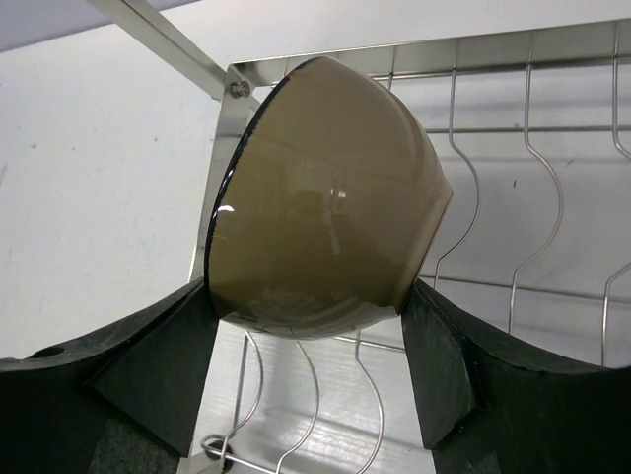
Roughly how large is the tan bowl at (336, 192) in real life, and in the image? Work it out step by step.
Physical size ≈ 8.7 cm
Edges: (271, 332), (383, 87)
Size in pixels = √((383 − 271)² + (332 − 87)²) = 269 px
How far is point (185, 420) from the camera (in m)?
0.112
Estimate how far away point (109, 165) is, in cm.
39.4
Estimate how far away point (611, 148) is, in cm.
22.7
